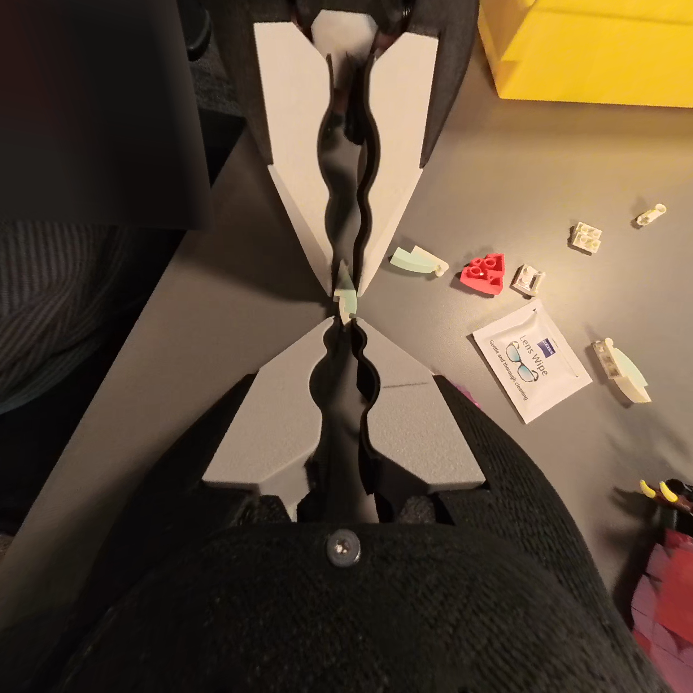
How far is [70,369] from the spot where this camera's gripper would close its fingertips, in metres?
0.20

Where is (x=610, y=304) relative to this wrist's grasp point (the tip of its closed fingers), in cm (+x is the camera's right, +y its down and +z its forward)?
(16.3, -1.3, 2.6)

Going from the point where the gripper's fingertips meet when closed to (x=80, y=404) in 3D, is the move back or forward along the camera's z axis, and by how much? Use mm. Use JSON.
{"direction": "forward", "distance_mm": 53}

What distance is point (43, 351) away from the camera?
0.562ft

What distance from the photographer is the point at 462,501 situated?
0.06 m

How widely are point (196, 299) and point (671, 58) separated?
33.9 centimetres

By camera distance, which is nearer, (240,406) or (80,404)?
(240,406)

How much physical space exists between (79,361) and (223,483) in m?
0.21

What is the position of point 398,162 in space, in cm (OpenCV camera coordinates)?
(2.2, -7.7, 12.2)

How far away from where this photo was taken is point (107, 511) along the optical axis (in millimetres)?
122

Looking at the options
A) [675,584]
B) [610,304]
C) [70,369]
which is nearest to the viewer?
[675,584]

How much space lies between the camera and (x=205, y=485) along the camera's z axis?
0.06 metres

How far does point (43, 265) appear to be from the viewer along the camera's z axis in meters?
0.15

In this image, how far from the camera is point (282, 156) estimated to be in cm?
11.6

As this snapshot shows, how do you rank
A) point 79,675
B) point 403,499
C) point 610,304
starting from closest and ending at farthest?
1. point 79,675
2. point 403,499
3. point 610,304

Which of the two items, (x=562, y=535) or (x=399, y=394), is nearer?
(x=562, y=535)

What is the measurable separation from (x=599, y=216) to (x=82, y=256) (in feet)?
1.06

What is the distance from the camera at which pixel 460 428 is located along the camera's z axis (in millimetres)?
77

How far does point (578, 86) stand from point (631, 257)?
5.08 inches

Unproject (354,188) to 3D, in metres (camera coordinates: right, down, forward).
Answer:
(0.005, -0.097, 0.179)

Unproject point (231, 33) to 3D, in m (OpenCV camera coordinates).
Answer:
(-0.039, -0.106, 0.098)

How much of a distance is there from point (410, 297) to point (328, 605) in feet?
0.47

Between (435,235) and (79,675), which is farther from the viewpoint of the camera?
(435,235)

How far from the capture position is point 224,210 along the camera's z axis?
0.16 meters

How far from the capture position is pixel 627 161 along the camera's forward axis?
212 mm

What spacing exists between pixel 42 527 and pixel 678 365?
0.33 metres

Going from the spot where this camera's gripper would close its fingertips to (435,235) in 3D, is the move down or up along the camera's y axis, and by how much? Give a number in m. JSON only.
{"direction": "up", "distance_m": 0.054}
